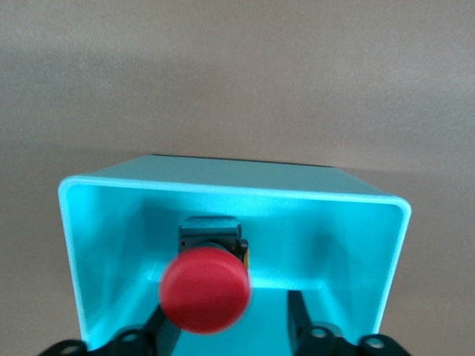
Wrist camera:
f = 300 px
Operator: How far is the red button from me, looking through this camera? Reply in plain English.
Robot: The red button lies at roughly 5.5 in from the camera.
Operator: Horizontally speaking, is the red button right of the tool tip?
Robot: no
